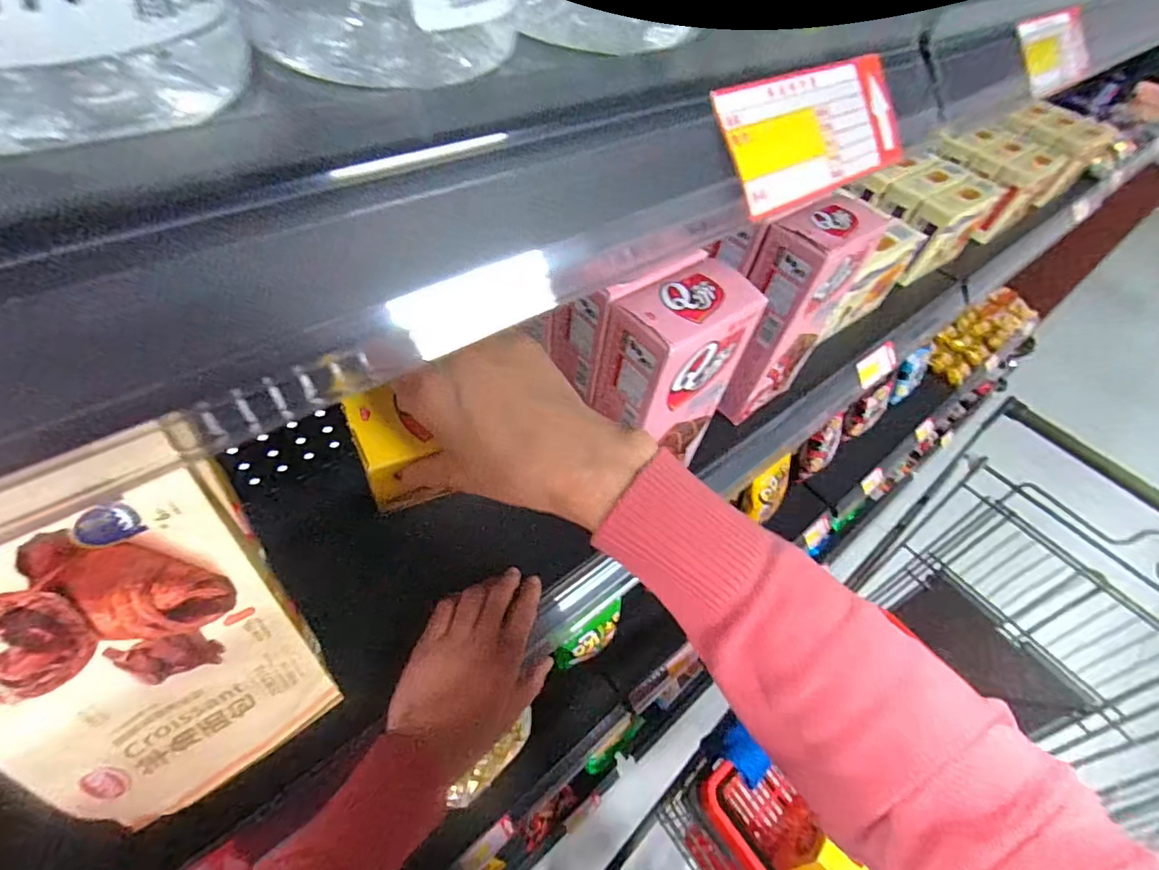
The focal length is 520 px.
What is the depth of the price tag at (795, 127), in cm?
17.5
